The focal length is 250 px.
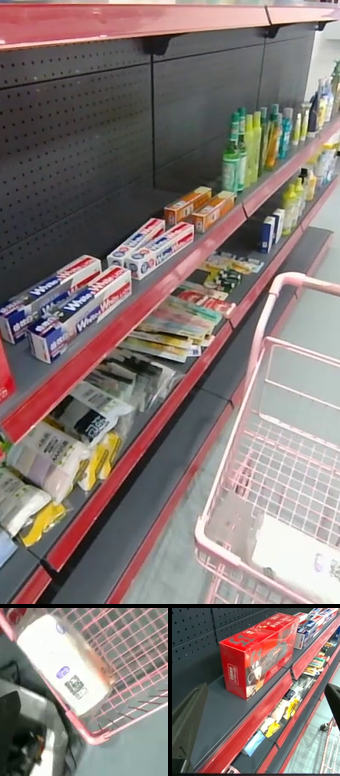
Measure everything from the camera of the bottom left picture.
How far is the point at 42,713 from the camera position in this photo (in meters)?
0.915

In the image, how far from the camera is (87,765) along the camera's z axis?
3.428ft

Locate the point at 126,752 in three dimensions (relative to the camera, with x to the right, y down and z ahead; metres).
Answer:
(0.180, 0.259, 1.034)

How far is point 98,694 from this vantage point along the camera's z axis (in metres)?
0.401

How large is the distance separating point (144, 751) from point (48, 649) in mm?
774

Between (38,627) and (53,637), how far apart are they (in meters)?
0.027

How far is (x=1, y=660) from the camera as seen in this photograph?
3.712ft

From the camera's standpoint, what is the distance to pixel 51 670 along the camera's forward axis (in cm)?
40.4

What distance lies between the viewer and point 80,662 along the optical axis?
403mm

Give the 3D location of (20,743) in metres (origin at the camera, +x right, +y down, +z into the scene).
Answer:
(-0.240, 0.194, 0.941)

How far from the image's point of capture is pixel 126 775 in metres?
1.042

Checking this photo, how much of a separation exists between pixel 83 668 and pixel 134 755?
73.5 cm

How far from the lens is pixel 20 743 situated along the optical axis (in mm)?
940

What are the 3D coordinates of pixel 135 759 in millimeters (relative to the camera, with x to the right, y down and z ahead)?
(220, 288, 1035)

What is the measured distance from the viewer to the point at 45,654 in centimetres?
40.1
